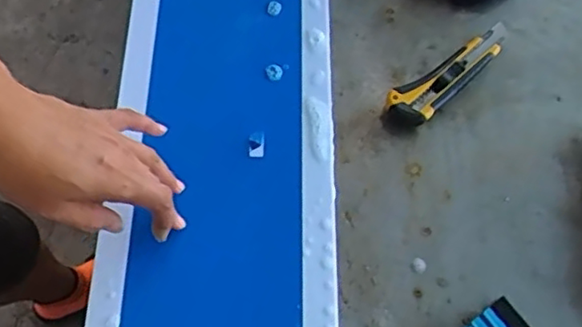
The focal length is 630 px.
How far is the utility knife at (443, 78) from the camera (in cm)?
62.2
